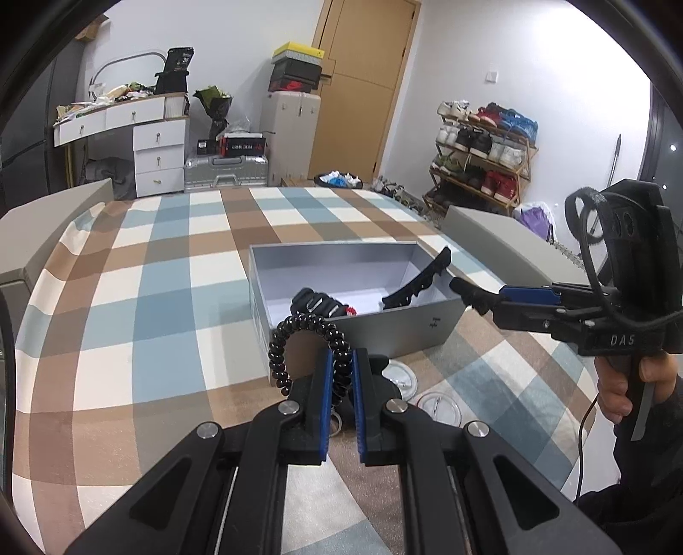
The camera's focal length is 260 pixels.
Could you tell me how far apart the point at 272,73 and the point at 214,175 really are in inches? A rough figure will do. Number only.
38
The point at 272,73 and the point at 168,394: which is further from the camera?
point at 272,73
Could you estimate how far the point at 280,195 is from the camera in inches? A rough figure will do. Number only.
20
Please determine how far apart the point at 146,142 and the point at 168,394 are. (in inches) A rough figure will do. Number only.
64
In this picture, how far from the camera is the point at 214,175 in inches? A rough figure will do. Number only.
46
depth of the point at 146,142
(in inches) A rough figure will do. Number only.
40
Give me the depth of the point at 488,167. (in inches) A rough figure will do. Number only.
52
